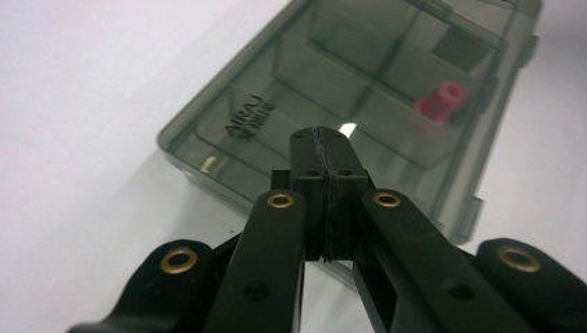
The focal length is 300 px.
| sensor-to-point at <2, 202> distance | 162mm |
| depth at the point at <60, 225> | 162mm |
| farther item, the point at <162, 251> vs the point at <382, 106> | the point at <382, 106> |
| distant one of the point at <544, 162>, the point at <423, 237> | the point at <544, 162> |
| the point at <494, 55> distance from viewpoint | 213mm |
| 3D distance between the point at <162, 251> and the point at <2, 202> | 163mm |
